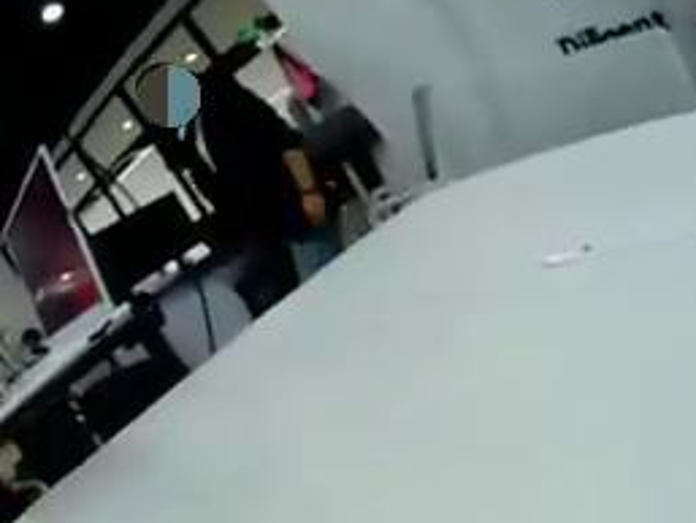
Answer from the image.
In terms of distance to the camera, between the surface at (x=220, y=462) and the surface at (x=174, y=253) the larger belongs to the surface at (x=174, y=253).
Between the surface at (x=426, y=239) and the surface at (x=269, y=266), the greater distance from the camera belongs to the surface at (x=269, y=266).
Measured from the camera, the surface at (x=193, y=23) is 374 cm away.
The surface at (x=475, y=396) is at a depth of 31 cm.
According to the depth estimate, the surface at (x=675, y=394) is 23 cm from the camera.
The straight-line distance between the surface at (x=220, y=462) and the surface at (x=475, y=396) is 19 cm.
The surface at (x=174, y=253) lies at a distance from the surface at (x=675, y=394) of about 266 cm.
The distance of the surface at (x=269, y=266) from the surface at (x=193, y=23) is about 243 cm.
